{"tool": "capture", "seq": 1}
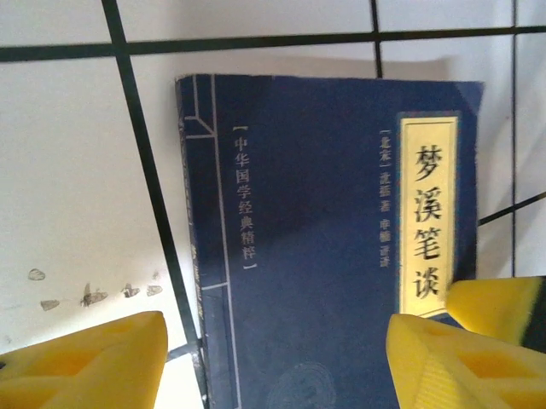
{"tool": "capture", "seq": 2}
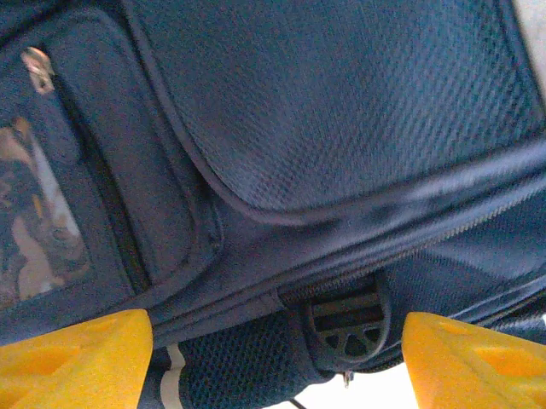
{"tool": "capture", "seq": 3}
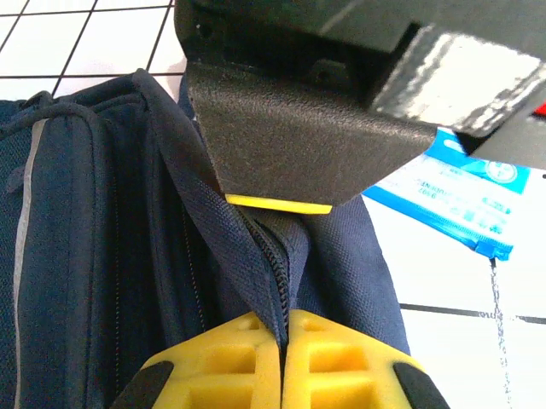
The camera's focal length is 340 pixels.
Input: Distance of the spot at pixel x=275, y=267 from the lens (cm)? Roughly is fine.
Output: About 9 cm
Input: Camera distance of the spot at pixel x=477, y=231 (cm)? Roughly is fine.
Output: About 23 cm
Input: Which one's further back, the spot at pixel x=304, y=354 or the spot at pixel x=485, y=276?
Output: The spot at pixel x=485, y=276
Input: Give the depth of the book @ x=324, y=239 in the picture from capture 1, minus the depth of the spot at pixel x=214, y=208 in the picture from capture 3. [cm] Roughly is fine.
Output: 3 cm
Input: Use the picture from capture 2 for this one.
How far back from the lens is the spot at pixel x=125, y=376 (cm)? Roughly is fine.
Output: About 8 cm
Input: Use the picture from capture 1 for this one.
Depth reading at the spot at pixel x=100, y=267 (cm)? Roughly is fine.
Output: About 10 cm
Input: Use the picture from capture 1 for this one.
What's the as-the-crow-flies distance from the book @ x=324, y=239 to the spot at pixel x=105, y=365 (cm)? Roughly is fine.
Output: About 8 cm
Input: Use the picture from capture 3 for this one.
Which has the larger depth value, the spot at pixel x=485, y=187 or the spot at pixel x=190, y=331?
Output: The spot at pixel x=485, y=187
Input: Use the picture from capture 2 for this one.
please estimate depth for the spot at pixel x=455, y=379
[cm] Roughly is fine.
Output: About 7 cm
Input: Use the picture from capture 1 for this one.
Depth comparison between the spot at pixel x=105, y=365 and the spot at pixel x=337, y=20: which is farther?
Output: The spot at pixel x=337, y=20
